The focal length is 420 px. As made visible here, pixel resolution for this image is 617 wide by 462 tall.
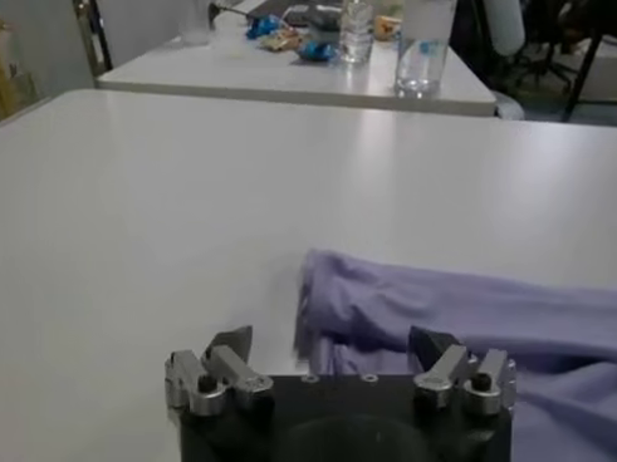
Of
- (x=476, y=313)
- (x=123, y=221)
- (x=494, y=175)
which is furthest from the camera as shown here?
(x=494, y=175)

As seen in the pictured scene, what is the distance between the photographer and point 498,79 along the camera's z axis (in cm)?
341.8

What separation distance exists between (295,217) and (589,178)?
0.985 feet

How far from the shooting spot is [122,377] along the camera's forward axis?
0.211 metres

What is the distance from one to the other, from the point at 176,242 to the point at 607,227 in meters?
0.347

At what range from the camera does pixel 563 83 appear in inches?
134.41

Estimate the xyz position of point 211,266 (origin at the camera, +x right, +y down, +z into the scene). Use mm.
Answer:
(-66, 25, 283)

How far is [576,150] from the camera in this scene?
0.465m

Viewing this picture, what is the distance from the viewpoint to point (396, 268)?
280 mm

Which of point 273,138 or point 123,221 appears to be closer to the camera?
point 123,221

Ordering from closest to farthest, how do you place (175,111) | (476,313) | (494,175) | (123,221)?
(476,313), (123,221), (494,175), (175,111)

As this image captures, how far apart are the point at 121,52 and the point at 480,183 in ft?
6.705

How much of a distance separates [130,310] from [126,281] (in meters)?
0.028

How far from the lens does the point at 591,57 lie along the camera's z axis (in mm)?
2649

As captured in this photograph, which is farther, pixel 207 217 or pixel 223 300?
pixel 207 217

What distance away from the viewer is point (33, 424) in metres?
0.188

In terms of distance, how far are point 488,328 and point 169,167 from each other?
12.19 inches

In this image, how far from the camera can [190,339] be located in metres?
0.233

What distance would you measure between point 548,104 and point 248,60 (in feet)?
9.842

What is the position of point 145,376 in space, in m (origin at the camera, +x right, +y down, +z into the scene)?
(-0.085, 0.075, 0.212)

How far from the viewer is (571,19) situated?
2.974m

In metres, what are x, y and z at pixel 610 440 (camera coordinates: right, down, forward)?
(0.138, 0.095, 0.187)
